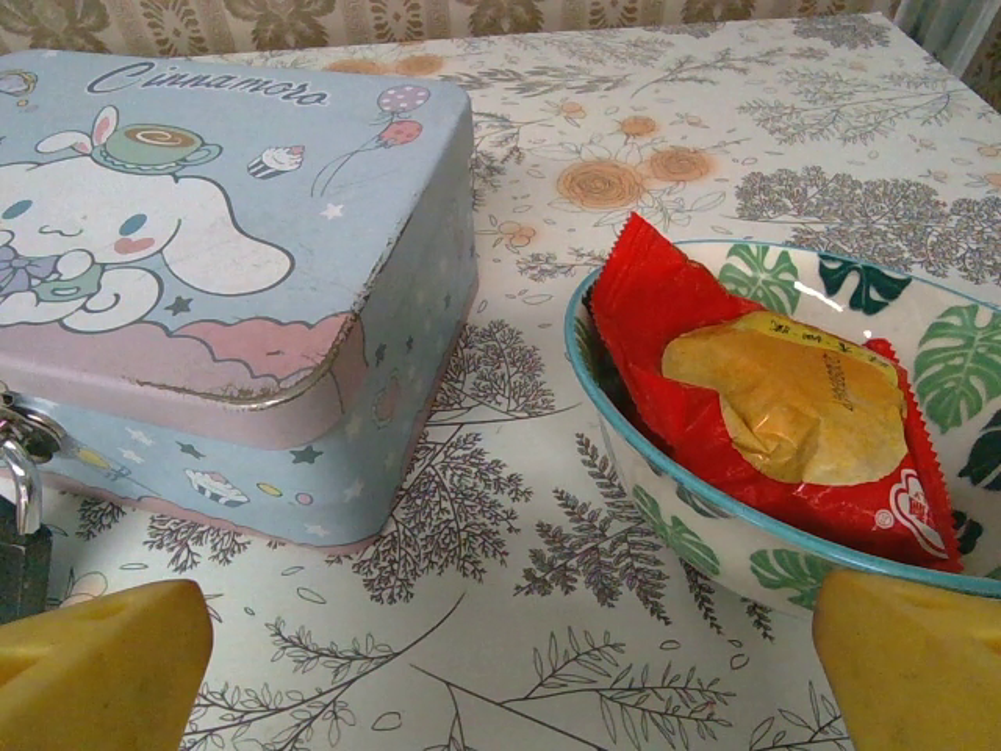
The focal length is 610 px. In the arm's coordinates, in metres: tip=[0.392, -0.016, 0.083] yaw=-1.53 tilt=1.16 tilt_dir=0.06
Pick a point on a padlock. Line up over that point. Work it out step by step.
Padlock: at (28, 437)
Going straight down, the gripper lands at: (521, 715)
Gap right in the picture: about -0.119 m
Gap up in the picture: about 0.053 m
Picture right, in the arm's axes = (cos(yaw), sin(yaw)) = (cos(-1.53), sin(-1.53)) = (0.041, -0.999)
Picture up, in the arm's axes = (-sin(yaw), cos(yaw)) = (0.999, 0.041)
Move = gap right * picture right + gap up * picture up = -0.119 * (0.041, -0.999) + 0.053 * (0.999, 0.041) = (0.048, 0.121) m
Goal = tip + move = (0.392, -0.016) + (0.048, 0.121) = (0.440, 0.105) m
Length of the move = sqrt(0.048^2 + 0.121^2) = 0.130 m
Lined up already (within 0.02 m)? 0.130 >= 0.02, so no
